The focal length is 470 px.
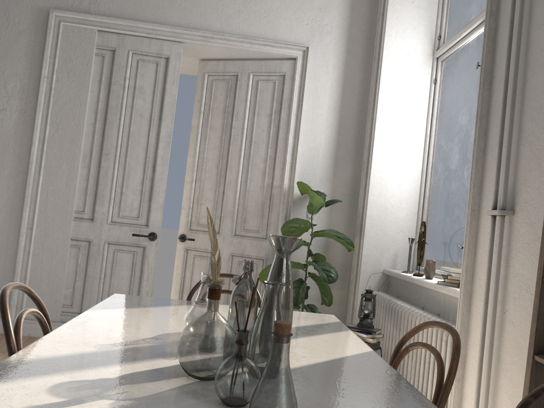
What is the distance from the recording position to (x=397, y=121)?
416 centimetres

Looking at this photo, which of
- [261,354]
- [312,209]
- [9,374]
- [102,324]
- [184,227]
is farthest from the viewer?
[184,227]

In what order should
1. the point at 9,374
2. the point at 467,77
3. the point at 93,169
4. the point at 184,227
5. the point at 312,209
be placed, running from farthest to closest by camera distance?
1. the point at 184,227
2. the point at 93,169
3. the point at 312,209
4. the point at 467,77
5. the point at 9,374

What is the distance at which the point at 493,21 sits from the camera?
2261 millimetres

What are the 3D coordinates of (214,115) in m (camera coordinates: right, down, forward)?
(-0.57, -0.93, 4.73)

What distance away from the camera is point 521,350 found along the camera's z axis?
70.8 inches

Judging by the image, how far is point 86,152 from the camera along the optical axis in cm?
432

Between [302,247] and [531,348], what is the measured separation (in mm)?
2905

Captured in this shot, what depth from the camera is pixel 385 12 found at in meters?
4.20

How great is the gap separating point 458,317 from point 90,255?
3226 mm

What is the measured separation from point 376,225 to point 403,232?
0.25 meters

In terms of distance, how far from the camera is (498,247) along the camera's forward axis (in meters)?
1.97

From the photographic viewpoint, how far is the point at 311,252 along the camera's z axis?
4.15 metres

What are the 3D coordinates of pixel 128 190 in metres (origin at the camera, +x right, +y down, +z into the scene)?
(-1.32, -0.16, 4.34)

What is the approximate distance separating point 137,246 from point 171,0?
7.59 feet

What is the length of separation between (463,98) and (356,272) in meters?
1.68

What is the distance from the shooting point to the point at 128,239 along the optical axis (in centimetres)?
430

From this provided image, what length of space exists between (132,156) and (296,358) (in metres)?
3.30

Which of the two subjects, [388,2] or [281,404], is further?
[388,2]

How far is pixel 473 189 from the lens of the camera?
7.30ft

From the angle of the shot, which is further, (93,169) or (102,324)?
(93,169)

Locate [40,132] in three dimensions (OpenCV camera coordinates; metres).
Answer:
(-2.08, -0.68, 4.24)
